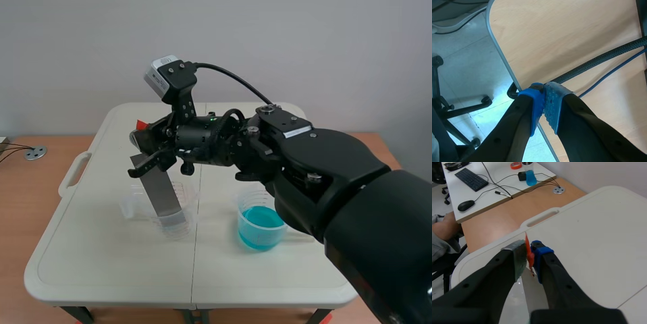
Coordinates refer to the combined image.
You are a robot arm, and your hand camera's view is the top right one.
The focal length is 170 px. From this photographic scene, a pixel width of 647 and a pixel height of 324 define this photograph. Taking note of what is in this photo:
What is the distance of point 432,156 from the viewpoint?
28.60 inches

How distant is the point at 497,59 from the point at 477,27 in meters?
0.228

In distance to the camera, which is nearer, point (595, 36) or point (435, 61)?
point (595, 36)

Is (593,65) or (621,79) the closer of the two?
(593,65)

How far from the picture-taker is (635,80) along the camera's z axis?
35.1cm

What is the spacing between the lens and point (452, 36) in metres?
1.049

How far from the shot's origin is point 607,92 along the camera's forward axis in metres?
0.359

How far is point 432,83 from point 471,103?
30.5 cm

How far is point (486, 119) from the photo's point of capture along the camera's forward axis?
4.309 feet

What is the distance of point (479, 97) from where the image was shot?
1227 mm

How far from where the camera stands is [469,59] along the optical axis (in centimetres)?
111.1

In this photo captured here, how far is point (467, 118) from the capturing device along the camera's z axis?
1301mm

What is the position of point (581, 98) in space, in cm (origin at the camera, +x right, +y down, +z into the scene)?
(8.8, 3.7, 36.1)

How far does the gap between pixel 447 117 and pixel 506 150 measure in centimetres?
110.4

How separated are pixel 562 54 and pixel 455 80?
3.487ft

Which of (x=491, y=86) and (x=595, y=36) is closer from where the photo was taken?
(x=595, y=36)

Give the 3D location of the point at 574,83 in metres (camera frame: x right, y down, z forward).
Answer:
(0.070, 0.005, 0.347)

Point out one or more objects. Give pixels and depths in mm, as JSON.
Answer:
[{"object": "black office chair", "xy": [445, 106], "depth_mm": 986}, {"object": "wooden desk", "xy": [570, 32], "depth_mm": 305}]
